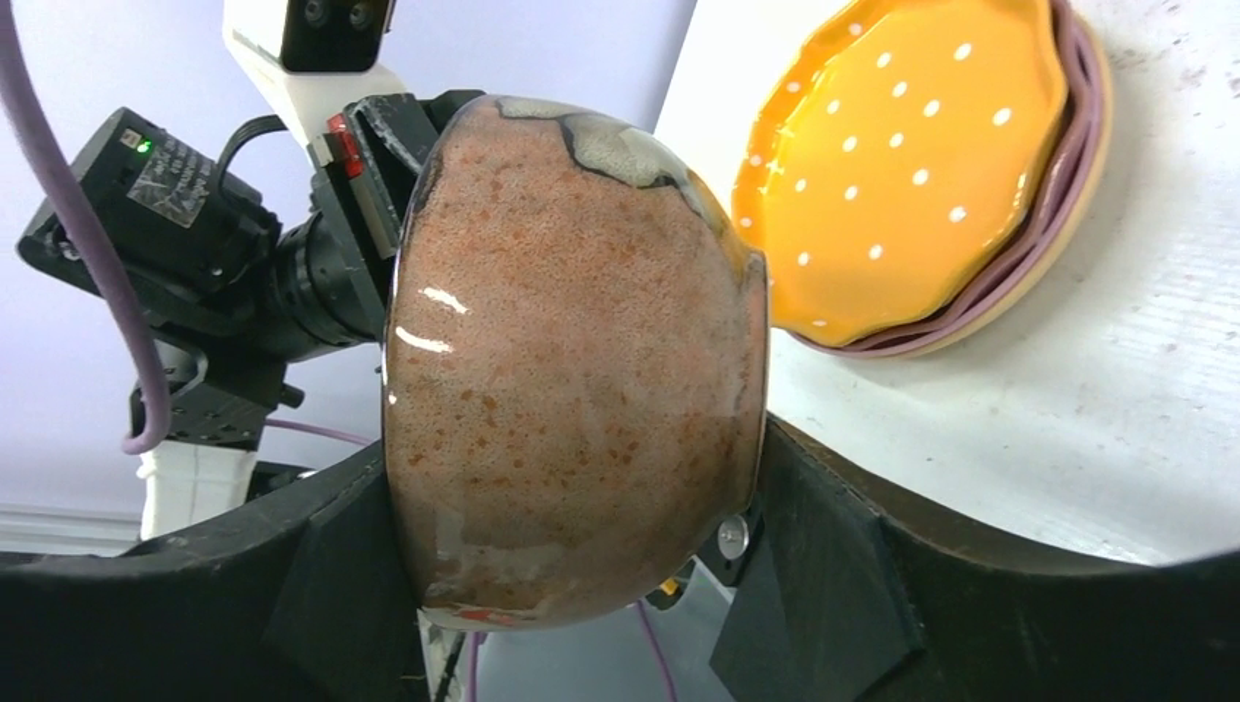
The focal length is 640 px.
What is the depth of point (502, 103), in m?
0.128
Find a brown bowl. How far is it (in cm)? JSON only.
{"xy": [575, 350], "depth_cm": 10.5}
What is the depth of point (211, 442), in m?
0.324
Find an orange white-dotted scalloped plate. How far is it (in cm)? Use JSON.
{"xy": [905, 125], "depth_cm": 31.8}
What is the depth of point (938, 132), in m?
0.301
